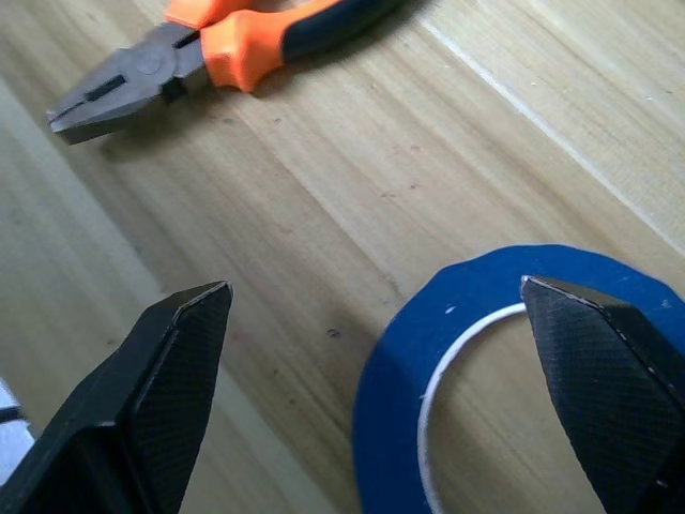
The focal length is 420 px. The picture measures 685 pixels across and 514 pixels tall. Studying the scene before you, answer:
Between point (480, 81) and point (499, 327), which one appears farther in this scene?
point (480, 81)

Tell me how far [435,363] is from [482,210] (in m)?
0.055

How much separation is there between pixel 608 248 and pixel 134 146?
0.556ft

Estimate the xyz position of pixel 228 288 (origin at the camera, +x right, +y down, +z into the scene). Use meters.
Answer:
(-0.026, 0.008, 0.101)

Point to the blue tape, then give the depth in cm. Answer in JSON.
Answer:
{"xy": [471, 353], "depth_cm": 13.3}

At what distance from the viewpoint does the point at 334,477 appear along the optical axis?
4.90 inches

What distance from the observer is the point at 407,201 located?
0.147 metres

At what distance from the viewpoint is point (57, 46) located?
161 mm

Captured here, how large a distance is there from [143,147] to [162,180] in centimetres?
1.5

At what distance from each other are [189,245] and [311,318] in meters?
0.048

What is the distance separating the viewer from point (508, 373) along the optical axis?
0.132 m

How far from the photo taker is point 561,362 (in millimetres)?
86

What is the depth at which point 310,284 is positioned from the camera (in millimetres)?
139

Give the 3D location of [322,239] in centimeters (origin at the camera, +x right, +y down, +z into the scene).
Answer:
(-0.5, -0.5, 14.3)

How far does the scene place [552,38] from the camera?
16.6cm

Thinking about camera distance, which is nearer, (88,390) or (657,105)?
(88,390)

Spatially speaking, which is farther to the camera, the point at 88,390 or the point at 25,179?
the point at 25,179

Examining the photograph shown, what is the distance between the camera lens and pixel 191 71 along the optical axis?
0.145 meters
